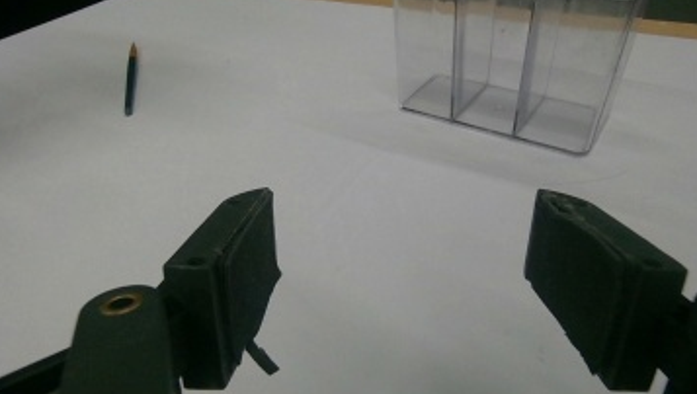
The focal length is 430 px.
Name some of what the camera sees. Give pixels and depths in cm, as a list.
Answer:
- pencil (133, 77): 38.7 cm
- organizer (516, 55): 22.2 cm

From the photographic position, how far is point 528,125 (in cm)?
24.2

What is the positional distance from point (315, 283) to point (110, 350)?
0.452 ft

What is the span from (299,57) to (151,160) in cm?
16.5

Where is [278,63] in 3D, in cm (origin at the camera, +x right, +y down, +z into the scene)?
(-6.1, -11.8, 38.1)

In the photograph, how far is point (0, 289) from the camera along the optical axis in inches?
8.50

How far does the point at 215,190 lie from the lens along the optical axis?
0.256 m

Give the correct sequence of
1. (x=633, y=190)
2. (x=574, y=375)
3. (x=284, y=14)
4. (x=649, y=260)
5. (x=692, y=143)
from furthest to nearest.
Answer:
(x=284, y=14), (x=692, y=143), (x=633, y=190), (x=574, y=375), (x=649, y=260)

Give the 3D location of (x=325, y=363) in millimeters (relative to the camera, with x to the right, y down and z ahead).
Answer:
(-9, 65, 164)

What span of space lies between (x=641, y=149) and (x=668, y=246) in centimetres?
7.7

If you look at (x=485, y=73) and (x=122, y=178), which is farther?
(x=122, y=178)

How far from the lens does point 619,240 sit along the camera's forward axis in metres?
0.074

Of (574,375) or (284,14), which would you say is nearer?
(574,375)

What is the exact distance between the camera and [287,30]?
44.1 centimetres

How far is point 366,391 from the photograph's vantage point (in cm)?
15.4

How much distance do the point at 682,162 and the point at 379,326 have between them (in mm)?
190

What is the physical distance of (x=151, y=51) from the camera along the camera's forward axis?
43.8 cm

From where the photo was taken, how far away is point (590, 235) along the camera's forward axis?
0.255 feet
